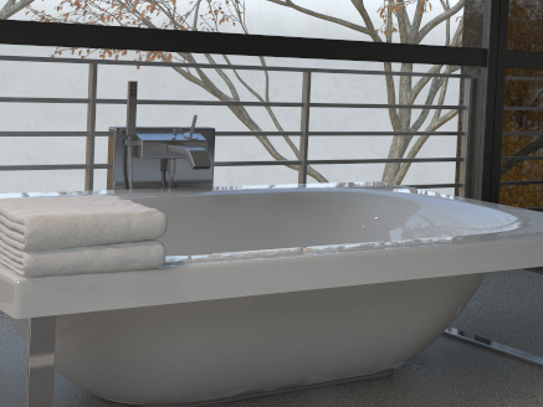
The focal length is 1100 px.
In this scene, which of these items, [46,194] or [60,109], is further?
[60,109]

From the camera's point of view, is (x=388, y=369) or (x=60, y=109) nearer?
(x=388, y=369)

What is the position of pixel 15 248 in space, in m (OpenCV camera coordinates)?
(-0.54, 0.09, 2.39)

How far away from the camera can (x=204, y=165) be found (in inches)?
148

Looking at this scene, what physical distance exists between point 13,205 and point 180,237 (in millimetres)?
1307

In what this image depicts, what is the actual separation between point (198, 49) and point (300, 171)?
12.4 feet

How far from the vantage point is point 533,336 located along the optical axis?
406 centimetres

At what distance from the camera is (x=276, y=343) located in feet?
9.93

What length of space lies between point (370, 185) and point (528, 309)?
87 centimetres

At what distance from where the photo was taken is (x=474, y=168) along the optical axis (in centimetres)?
958

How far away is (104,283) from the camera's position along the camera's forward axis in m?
2.42

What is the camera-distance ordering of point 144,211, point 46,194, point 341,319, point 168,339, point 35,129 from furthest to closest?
point 35,129 > point 46,194 > point 341,319 > point 168,339 > point 144,211

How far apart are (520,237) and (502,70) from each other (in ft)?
8.24

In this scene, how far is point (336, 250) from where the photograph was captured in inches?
110

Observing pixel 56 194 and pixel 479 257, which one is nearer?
pixel 479 257

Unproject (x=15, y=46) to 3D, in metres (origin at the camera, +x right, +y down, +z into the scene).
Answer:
(-1.29, -0.80, 5.63)

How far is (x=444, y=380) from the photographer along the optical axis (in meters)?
3.48

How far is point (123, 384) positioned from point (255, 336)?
0.36 meters

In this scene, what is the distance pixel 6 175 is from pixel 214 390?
2854 millimetres

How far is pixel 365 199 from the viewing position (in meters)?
4.09

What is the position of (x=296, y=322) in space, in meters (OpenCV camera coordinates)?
(0.07, 0.32, 3.01)

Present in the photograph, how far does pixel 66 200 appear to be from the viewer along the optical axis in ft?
8.47

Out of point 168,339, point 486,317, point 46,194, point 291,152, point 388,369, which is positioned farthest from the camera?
point 291,152
